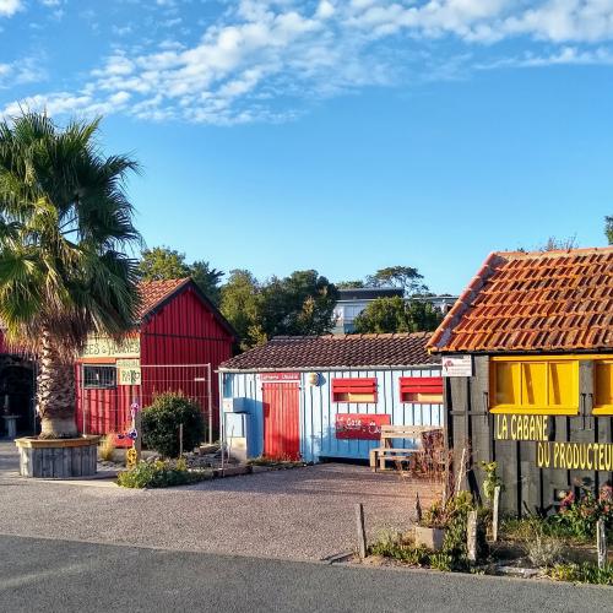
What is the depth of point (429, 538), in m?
9.523
